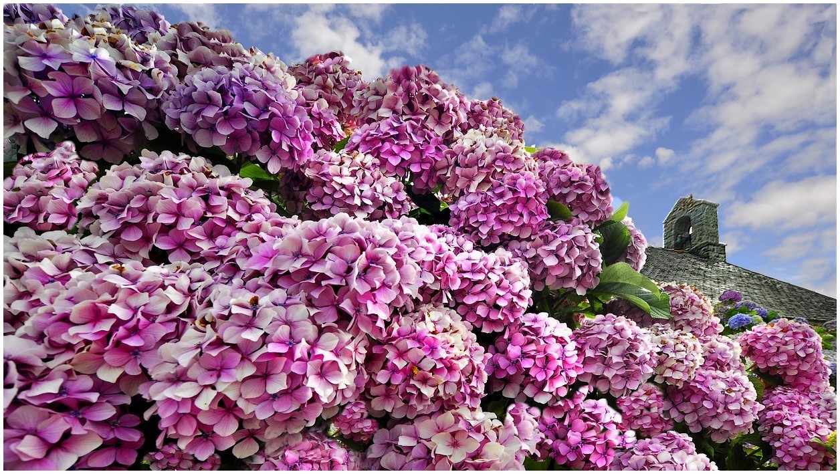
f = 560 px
- how wide would u say the pale pink flower head near (615, 353) is
Report lengths in mm.
- To fit around the pale pink flower head near (615, 353), the fingers should spread 128 mm.
- The magenta hydrangea bloom near (341, 270): how long? Report lengths in mm.
- At full length, the magenta hydrangea bloom near (341, 270) measures close to 175 mm.
- Camera-to-green leaf near (633, 289) range? Report lengths in mm.
- From where the picture was taken, the green leaf near (633, 289) is about 948 mm away.
- checking depth order, the pale pink flower head near (615, 353) or the magenta hydrangea bloom near (341, 270) nearer the camera?
- Depth-wise, of the pale pink flower head near (615, 353) and the magenta hydrangea bloom near (341, 270), the nearer is the magenta hydrangea bloom.
- The purple hydrangea flower cluster near (243, 115) — depth? Report lengths in mm.
- The camera sees the purple hydrangea flower cluster near (243, 115) at a depth of 749 mm.
- Estimate the actual length of the purple hydrangea flower cluster near (243, 115). Report lengths in mm.
- Based on the photo, the length of the purple hydrangea flower cluster near (243, 115) is estimated at 200 mm.
